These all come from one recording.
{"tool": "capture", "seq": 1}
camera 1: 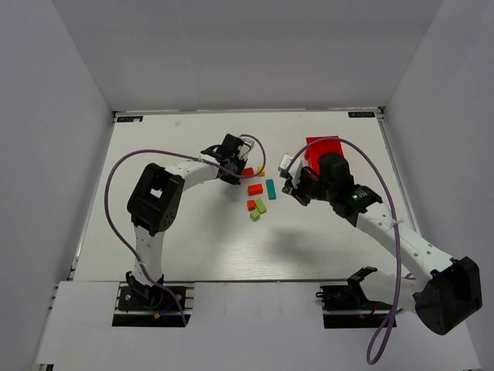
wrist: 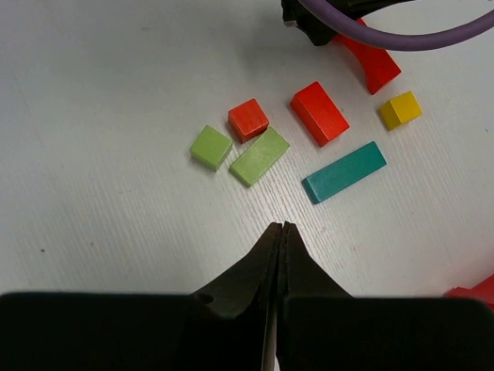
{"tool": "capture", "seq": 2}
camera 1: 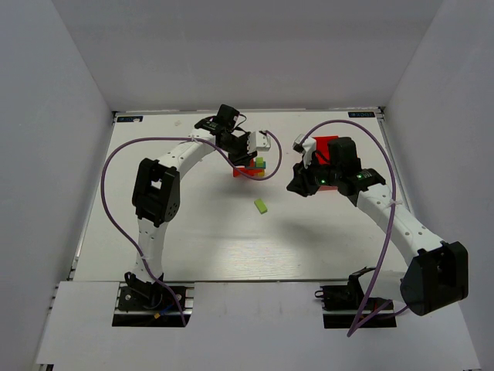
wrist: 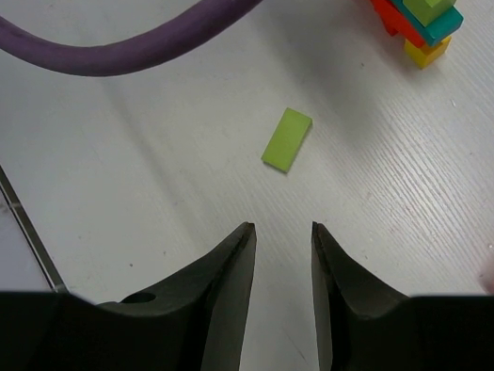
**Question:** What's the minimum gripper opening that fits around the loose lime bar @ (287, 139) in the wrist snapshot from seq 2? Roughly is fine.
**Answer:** around 3 centimetres

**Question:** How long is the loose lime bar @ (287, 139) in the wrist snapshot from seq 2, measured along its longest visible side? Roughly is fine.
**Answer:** around 5 centimetres

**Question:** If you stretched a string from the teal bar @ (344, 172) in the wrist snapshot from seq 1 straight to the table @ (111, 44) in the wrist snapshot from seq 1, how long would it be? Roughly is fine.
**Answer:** around 23 centimetres

